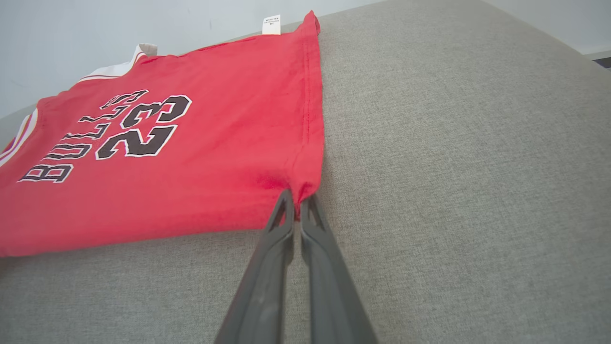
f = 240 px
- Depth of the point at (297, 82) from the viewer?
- Maybe 22.9 centimeters.
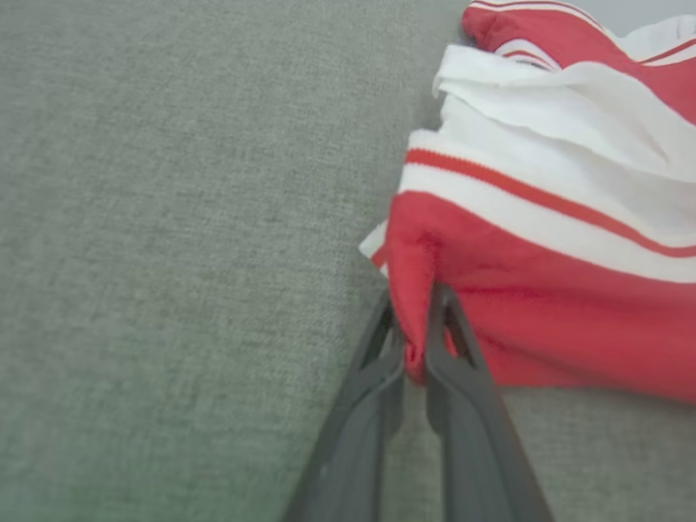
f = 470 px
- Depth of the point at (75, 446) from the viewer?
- Maybe 9.8 centimeters.
